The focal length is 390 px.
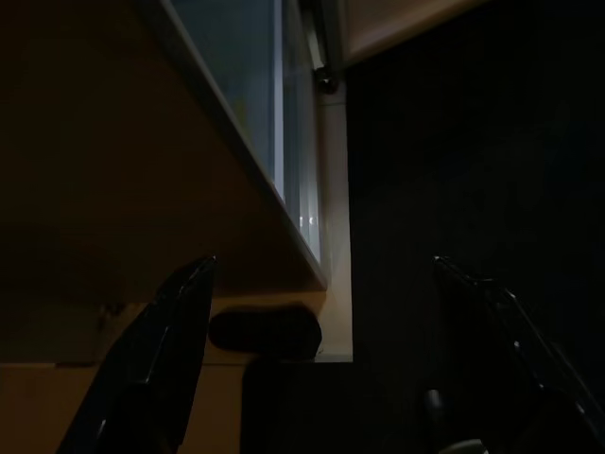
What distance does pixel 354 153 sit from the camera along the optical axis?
815 millimetres

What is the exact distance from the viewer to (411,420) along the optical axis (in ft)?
2.04

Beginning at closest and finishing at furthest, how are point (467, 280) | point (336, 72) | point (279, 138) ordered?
point (467, 280) → point (279, 138) → point (336, 72)

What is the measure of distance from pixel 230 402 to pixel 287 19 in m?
0.69

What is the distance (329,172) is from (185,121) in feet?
1.99

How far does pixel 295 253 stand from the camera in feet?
1.56

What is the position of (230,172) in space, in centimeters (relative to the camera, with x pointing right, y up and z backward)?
(-5.5, 3.5, -27.0)

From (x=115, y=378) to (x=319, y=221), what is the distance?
63.7cm

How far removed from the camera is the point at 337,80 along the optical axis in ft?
2.83

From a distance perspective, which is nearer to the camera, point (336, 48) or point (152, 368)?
point (152, 368)

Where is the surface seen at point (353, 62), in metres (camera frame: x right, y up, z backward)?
(0.099, 0.349, -0.837)

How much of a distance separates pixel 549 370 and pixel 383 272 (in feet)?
2.16

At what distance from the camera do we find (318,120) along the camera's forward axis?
33.06 inches

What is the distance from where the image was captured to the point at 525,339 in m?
0.07

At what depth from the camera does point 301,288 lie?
0.69 metres

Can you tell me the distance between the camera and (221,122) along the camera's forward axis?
0.22 m

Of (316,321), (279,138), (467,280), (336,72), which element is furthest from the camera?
(336,72)

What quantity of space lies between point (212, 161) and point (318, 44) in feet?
2.08

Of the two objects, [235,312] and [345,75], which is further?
[345,75]

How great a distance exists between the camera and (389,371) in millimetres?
653

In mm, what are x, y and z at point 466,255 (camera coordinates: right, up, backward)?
(289, -61, -696)

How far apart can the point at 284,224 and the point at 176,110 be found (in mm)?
191

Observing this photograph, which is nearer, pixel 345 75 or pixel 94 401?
pixel 94 401
